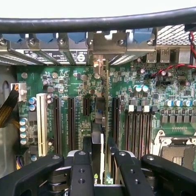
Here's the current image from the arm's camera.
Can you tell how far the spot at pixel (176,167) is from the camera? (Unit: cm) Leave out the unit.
9.5
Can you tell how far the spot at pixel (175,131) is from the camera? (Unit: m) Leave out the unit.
0.240
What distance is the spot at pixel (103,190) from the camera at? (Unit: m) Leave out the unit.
0.078
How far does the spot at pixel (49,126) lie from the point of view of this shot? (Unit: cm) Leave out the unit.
22.2
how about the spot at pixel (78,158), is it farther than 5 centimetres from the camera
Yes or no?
yes
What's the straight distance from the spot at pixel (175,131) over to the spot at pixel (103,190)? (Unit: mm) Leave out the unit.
196
